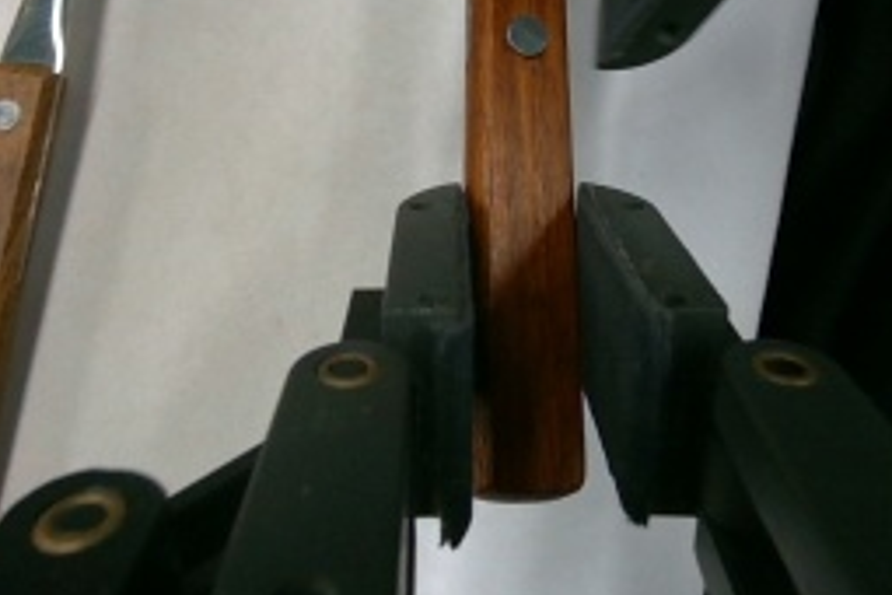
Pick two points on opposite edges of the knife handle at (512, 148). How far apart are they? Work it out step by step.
Real span ~ 1.2 cm
Endpoints: (465, 150), (566, 146)
Span in the image = sqrt((566 - 465)**2 + (150 - 146)**2) = 101 px
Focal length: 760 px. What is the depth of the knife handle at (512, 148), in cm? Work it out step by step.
Distance from the camera = focal length * real span / span in the image = 760 * 1.2 / 101 = 9.0 cm
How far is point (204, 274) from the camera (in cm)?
14.9
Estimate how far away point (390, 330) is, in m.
0.070
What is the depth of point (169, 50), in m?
0.159
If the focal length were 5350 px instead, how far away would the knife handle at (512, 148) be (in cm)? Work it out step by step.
Distance from the camera = focal length * real span / span in the image = 5350 * 1.2 / 101 = 63.6 cm
